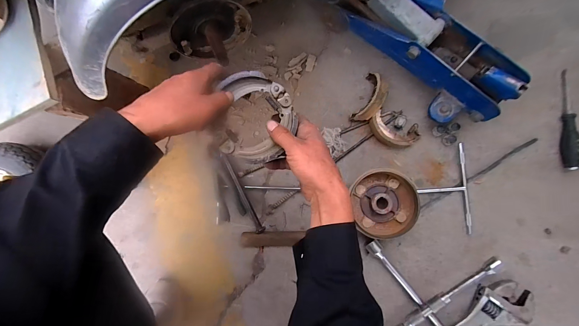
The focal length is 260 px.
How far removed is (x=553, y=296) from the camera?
55.0cm

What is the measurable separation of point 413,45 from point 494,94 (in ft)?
0.541

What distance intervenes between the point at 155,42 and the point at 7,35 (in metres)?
0.209

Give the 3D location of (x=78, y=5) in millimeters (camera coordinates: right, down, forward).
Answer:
(-220, -164, 276)

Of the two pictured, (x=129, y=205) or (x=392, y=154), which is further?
(x=129, y=205)

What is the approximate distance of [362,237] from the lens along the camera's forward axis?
1.883 feet

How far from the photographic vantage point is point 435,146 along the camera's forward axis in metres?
0.585

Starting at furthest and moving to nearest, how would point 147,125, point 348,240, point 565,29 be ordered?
1. point 565,29
2. point 348,240
3. point 147,125

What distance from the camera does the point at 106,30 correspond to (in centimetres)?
28.9

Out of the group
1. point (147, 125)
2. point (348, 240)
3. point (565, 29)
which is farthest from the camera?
point (565, 29)

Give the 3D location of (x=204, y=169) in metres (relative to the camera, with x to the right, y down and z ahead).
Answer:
(-0.202, 0.017, 0.630)

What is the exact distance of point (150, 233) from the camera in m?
0.663

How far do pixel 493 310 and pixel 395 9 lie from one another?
61.9 cm

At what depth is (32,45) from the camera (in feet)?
1.253

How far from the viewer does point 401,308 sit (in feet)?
1.803

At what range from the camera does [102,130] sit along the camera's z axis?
0.814ft

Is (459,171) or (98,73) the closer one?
(98,73)

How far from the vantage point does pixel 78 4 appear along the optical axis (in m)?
0.275

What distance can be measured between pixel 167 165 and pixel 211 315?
373mm

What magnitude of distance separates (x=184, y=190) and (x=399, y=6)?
60.7cm

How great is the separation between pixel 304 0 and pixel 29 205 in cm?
62.3

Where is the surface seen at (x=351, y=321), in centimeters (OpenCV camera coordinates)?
(6.6, 16.8, 28.1)
